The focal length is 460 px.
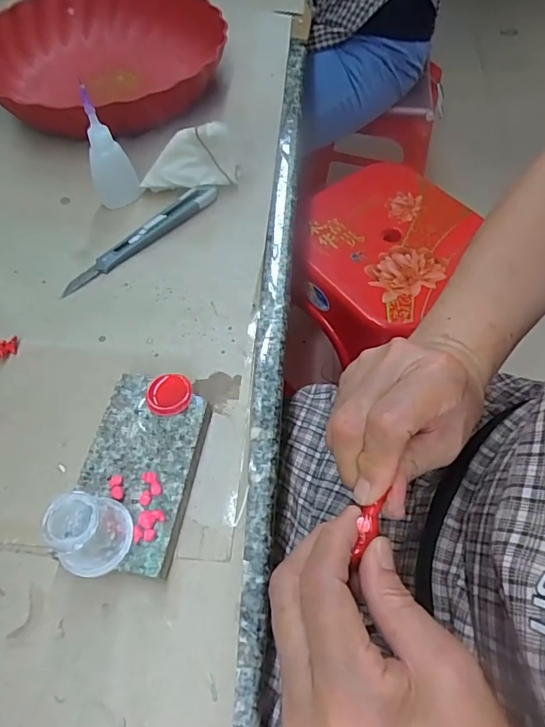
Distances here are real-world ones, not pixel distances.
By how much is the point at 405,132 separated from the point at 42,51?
0.791 m

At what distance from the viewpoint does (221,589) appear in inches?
9.81

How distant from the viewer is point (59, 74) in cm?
54.3

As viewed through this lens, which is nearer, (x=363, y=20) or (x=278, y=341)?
(x=278, y=341)

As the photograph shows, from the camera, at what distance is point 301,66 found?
52.6cm

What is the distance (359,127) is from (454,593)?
956mm

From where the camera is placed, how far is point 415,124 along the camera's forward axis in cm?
103.8

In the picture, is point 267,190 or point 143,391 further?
point 267,190

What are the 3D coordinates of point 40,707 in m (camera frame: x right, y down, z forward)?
(-0.112, 0.166, 0.224)

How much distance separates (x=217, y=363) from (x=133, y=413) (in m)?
0.066

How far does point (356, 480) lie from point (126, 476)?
0.130 metres

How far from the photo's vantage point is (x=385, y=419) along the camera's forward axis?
0.200 metres

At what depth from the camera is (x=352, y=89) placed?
2.840ft

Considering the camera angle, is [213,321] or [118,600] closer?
[118,600]

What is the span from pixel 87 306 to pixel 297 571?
0.250 meters

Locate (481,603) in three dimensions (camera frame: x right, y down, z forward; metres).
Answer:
(0.115, 0.132, 0.255)

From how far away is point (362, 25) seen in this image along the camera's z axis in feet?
2.780

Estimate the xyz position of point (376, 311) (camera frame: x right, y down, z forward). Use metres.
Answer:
(0.145, -0.073, 0.649)

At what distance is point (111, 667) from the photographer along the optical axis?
23.1 cm

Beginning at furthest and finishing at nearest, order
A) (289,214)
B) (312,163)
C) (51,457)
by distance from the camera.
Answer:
(312,163) → (289,214) → (51,457)

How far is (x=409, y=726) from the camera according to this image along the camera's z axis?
14.9 cm

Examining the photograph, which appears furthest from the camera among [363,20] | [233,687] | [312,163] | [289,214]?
[312,163]

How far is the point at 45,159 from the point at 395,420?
0.422 m
